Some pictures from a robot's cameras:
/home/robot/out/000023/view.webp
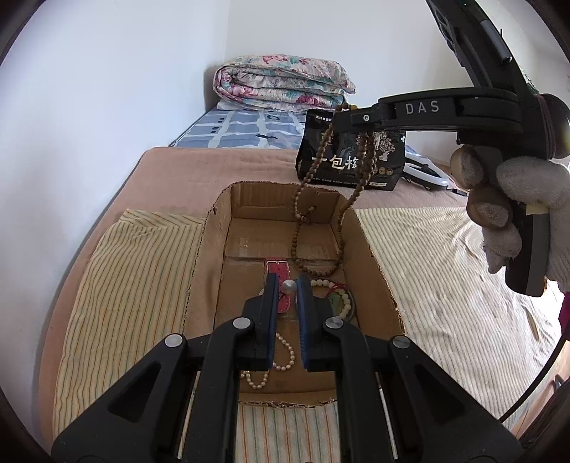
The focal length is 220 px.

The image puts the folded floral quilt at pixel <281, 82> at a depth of 94.8 cm.
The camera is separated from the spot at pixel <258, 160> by 50.2 cm.
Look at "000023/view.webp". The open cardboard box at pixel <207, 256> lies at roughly 21.3 cm from the camera.
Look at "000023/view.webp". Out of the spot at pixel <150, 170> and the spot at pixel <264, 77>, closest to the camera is the spot at pixel <150, 170>.
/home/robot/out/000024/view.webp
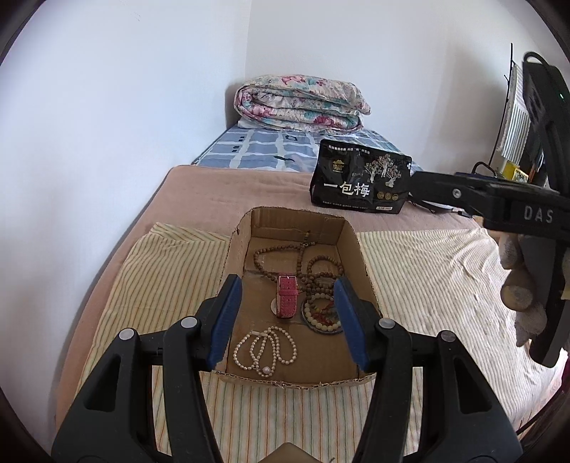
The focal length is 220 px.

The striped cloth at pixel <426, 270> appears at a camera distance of 35.5 cm.
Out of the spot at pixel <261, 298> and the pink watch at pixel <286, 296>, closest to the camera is the pink watch at pixel <286, 296>.
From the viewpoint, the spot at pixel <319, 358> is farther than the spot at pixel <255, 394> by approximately 3.8 cm.
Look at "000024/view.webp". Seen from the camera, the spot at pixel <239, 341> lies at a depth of 23.0 cm.
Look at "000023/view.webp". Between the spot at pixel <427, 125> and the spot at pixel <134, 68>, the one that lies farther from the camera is the spot at pixel <134, 68>.
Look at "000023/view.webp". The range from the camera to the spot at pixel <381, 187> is 46.4 cm.
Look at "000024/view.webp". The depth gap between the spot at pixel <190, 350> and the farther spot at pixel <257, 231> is 31.3 cm.
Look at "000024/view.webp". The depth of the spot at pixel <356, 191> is 47.7 cm.
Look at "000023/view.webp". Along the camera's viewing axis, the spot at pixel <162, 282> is 22.4 cm out.
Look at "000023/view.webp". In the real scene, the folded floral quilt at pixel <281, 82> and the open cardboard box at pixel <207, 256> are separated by 105.7 cm, point to point.
